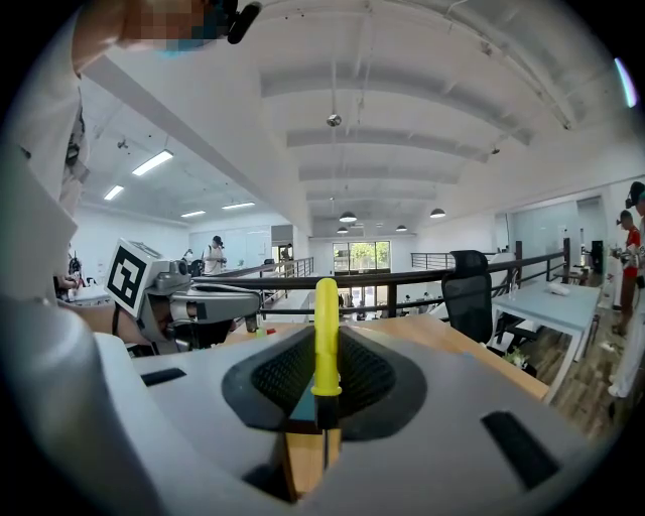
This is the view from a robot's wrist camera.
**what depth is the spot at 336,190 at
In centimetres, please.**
about 552.7 cm

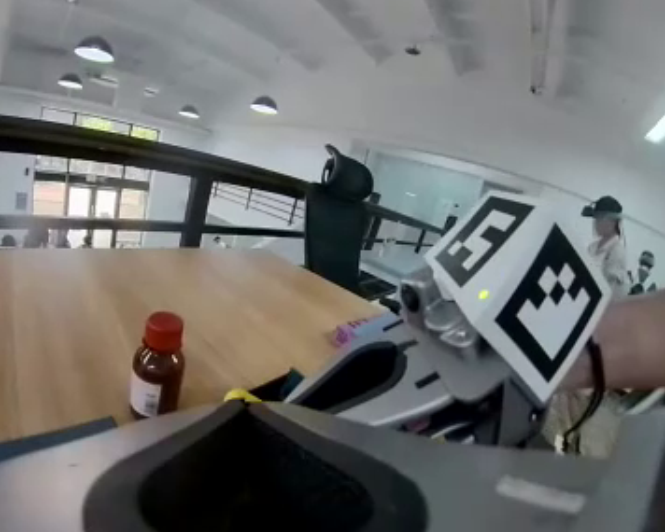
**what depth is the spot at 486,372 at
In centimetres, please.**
about 13.1 cm

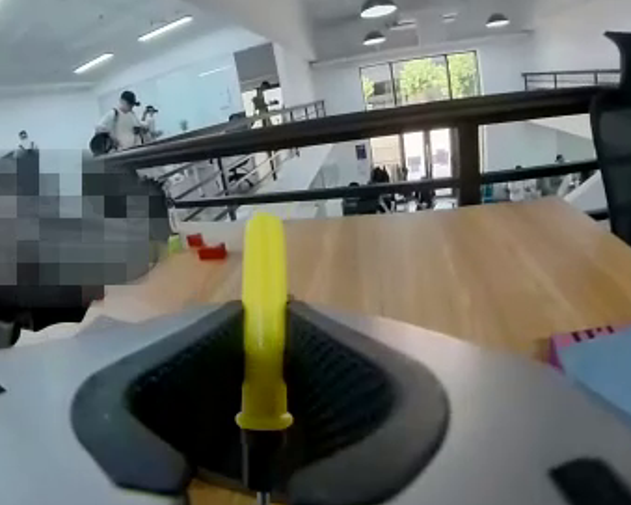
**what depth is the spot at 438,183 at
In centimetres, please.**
about 82.5 cm

